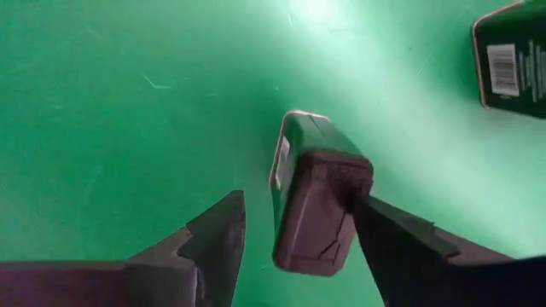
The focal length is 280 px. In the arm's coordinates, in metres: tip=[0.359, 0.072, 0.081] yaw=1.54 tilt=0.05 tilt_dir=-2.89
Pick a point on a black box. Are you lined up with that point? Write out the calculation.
Black box: at (311, 200)
Going straight down, the gripper lands at: (303, 202)
Error right in the image ≈ 0.002 m
Error up in the image ≈ 0.003 m
Image right, in the arm's axes = (cos(yaw), sin(yaw)) = (cos(1.54), sin(1.54)) = (0.031, 1.000)
Image up, in the arm's axes = (-sin(yaw), cos(yaw)) = (-1.000, 0.031)
Move = error right × image right + error up × image up = 0.002 × (0.031, 1.000) + 0.003 × (-1.000, 0.031) = (-0.003, 0.002) m
Target = tip + move = (0.359, 0.072) + (-0.003, 0.002) = (0.356, 0.074) m
Distance to move = √((-0.003)² + 0.002²) = 0.004 m
Lined up (within 0.02 m)? 0.004 < 0.02, so yes
